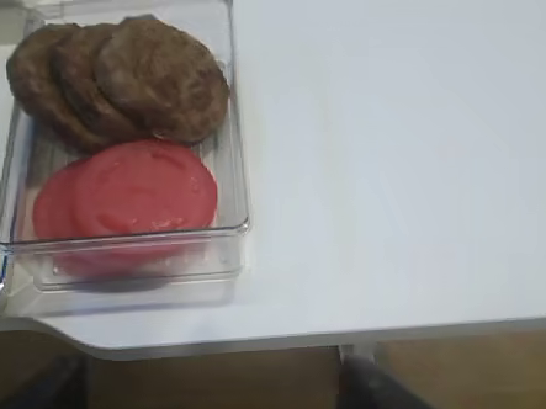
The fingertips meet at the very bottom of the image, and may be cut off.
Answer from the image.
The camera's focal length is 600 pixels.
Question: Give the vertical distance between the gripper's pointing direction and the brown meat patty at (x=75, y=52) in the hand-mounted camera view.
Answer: 6.0 centimetres up

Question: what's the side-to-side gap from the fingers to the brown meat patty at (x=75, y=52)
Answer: 7.8 centimetres to the left

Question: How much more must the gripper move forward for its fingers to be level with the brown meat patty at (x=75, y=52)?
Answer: Approximately 27.0 centimetres

